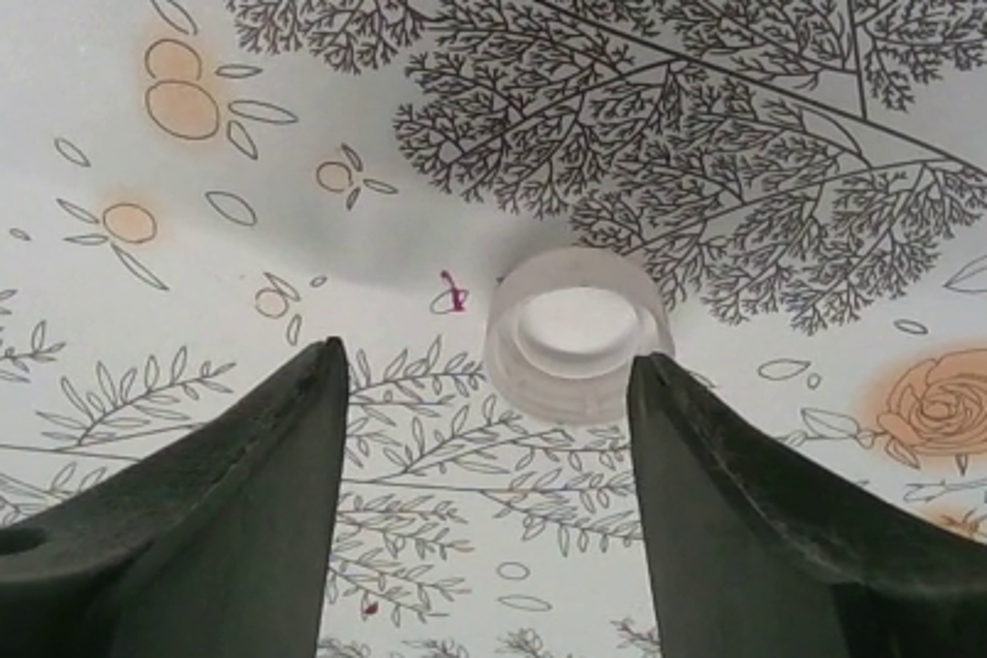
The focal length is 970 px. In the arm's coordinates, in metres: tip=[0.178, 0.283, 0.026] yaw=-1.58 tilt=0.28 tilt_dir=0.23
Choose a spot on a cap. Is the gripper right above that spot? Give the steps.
Cap: at (575, 327)
Spot straight below the gripper: (494, 306)
Offset right in the picture ≈ 0.014 m
Offset up in the picture ≈ -0.004 m
Picture right, in the arm's axes = (cos(yaw), sin(yaw)) = (cos(-1.58), sin(-1.58)) = (-0.009, -1.000)
Picture up, in the arm's axes = (-sin(yaw), cos(yaw)) = (1.000, -0.009)
Move = offset right * picture right + offset up * picture up = 0.014 * (-0.009, -1.000) + (-0.004) * (1.000, -0.009) = (-0.004, -0.014) m
New position = tip + move = (0.178, 0.283) + (-0.004, -0.014) = (0.174, 0.269) m
Length of the move = sqrt((-0.004)^2 + (-0.014)^2) = 0.015 m
Lined up (within 0.02 m)? 0.015 < 0.02, so yes
